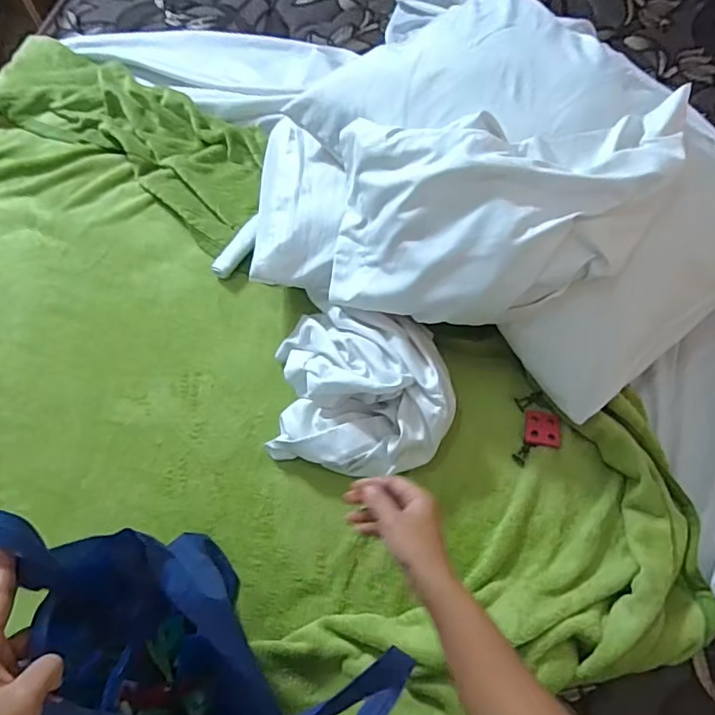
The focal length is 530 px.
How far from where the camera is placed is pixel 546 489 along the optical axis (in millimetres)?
760

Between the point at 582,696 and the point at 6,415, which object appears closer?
the point at 582,696

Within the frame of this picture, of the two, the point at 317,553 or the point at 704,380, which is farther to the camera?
the point at 704,380

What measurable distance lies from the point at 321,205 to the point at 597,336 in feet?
1.466

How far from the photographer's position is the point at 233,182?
103.1 centimetres

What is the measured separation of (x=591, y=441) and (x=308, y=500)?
42.7 centimetres

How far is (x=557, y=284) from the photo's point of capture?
0.694m

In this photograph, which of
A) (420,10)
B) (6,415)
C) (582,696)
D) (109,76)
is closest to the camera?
(582,696)

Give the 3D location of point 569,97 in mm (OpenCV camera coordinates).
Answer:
(285, -348, 741)

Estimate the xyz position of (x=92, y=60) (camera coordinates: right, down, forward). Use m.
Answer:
(-0.587, -0.653, 1.219)

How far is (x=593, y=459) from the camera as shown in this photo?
0.773 m

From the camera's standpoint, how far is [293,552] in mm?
736

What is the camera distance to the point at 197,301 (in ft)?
3.024

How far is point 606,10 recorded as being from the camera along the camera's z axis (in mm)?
1306

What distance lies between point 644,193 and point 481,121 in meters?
0.218

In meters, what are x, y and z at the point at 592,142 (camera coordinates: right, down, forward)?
(0.307, -0.278, 0.714)

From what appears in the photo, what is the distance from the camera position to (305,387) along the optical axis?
786 mm

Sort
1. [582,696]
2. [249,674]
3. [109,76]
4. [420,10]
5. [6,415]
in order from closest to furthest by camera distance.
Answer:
1. [249,674]
2. [582,696]
3. [6,415]
4. [109,76]
5. [420,10]

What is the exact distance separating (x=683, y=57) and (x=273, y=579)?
4.488ft

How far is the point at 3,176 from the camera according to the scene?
3.591 ft

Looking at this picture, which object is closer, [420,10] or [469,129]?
[469,129]

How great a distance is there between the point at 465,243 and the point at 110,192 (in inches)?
29.00

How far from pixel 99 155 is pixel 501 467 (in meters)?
0.985
